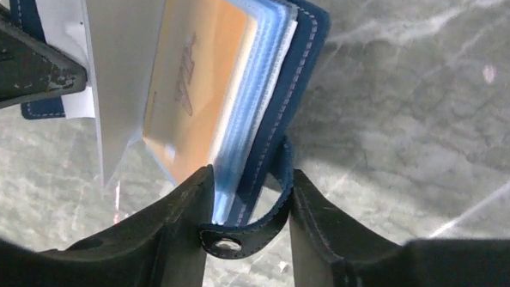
distance from fingertips to the orange-gold credit card @ (208, 27)	6cm
